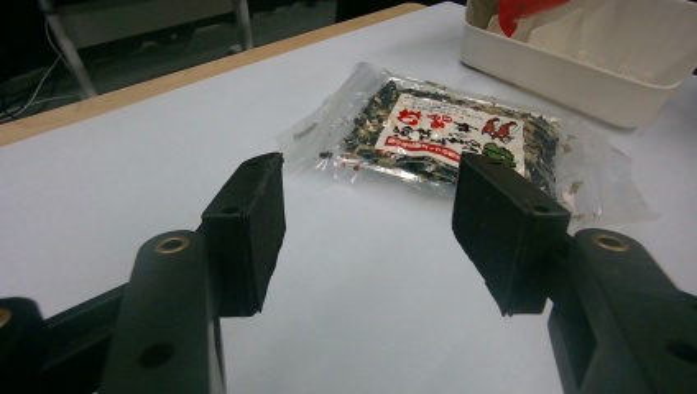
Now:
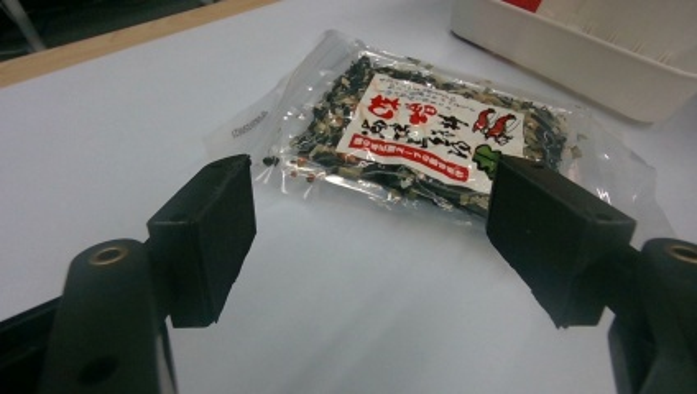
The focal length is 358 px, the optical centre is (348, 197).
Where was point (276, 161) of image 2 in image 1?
[330, 155]
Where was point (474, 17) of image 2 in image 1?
[479, 49]
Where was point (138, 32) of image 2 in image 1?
[208, 67]
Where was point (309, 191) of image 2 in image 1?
[356, 176]
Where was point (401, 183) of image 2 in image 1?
[427, 168]
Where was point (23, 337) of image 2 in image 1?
on the gripper
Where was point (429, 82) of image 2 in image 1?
[445, 99]
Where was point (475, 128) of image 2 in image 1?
[484, 131]
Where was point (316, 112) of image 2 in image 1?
[356, 121]
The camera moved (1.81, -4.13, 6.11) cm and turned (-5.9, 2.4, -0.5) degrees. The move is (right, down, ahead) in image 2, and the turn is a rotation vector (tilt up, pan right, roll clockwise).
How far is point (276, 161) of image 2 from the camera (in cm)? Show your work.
Same point in image 1: (330, 155)
Lens distortion: small
Without the rotation = (330, 155) rotated by (5.9, -2.4, 0.5) degrees = (315, 117)
Disparity in y = 117 - 161 = -44 px
Pixels from centre = 117 - 197 = -80 px
Depth = (focal length * move down - pixels from centre * move ahead) / disparity = (358 * (-4.13) - (-80) * 6.11) / (-44) = (-1478.54 - (-488.8)) / (-44) = -989.74 / (-44) = 22.5 cm
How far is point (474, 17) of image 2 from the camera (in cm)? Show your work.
Same point in image 1: (479, 49)
Lens distortion: small
Without the rotation = (479, 49) rotated by (5.9, -2.4, 0.5) degrees = (470, 8)
Disparity in y = 8 - 17 = -9 px, too small to triangulate
Depth by eye ≈ 34.1 cm
